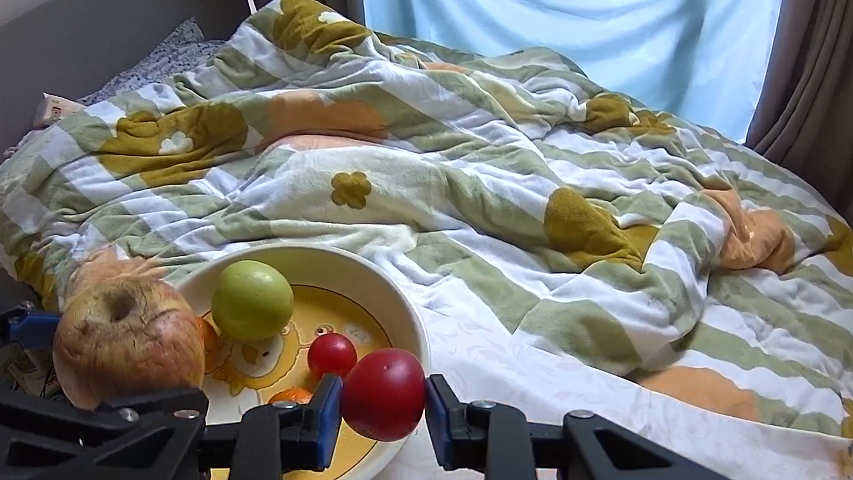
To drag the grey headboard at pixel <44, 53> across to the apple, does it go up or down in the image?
Down
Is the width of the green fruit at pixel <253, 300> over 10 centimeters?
No
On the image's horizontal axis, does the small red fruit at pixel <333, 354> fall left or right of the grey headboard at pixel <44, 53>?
Right
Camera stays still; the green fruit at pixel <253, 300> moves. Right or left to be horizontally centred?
Right
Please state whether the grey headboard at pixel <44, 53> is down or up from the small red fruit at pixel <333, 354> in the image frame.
Up
